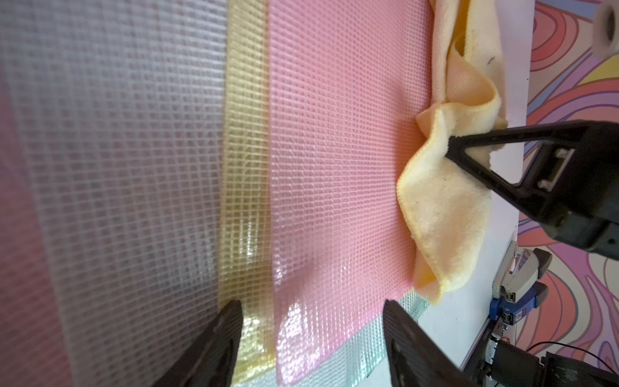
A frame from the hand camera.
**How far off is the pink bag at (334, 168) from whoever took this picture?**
11.7 centimeters

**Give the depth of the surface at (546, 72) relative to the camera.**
47.5 centimeters

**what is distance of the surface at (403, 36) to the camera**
14.5 centimeters

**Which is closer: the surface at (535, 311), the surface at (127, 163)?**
The surface at (127, 163)

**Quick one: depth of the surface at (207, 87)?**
7.9 centimeters

